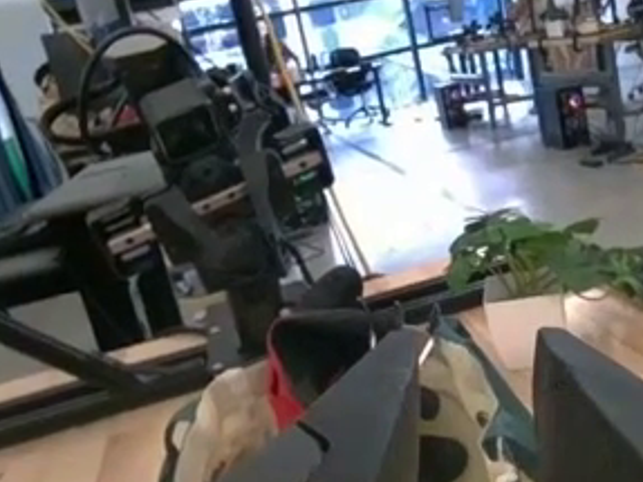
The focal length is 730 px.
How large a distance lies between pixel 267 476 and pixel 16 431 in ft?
2.445

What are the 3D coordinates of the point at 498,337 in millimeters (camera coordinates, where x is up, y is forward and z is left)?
(-83, 611, -153)

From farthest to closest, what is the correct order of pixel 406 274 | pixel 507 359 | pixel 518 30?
pixel 518 30, pixel 406 274, pixel 507 359

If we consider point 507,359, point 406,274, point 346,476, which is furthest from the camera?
point 406,274

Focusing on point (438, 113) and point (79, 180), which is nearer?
point (79, 180)

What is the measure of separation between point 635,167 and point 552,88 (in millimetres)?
976

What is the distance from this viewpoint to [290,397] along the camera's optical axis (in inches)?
14.18

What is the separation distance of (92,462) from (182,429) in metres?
0.357

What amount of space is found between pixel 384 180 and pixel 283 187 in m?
4.660

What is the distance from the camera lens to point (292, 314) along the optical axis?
1.213 ft

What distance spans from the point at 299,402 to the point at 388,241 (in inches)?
142.47

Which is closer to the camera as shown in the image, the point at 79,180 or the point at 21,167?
the point at 79,180

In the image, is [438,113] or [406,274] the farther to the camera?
[438,113]

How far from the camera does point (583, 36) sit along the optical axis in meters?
4.607

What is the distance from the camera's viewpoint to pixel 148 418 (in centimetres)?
71.6

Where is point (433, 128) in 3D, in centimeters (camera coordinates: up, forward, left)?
(91.6, 587.8, -92.6)

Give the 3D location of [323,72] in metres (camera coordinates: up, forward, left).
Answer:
(1.292, 5.623, -0.032)

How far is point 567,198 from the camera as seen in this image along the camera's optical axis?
4.034 meters

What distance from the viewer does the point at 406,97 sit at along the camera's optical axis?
571.9 cm

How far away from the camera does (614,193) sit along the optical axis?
3912 mm

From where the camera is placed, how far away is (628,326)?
0.639m

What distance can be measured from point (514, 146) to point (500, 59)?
2.509 ft

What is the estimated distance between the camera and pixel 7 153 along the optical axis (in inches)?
204.54
